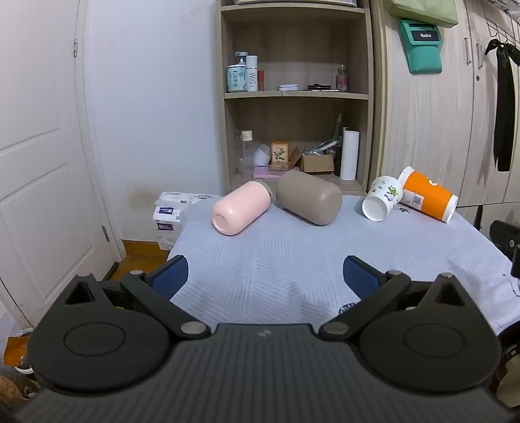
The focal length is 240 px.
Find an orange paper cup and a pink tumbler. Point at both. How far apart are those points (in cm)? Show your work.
Orange paper cup: at (423, 194), depth ~ 41.7 cm
Pink tumbler: at (233, 212), depth ~ 37.3 cm
Offset across the image ~ 37.2 cm
Depth offset = 41.7 - 37.3 = 4.4 cm
Straight-line distance = sqrt(offset across the image**2 + depth offset**2) = sqrt(37.2**2 + 4.4**2) = 37.5 cm
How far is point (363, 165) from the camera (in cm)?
78.6
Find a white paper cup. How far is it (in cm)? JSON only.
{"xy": [385, 193], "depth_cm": 40.7}
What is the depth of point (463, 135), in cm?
61.7
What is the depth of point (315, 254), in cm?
34.0
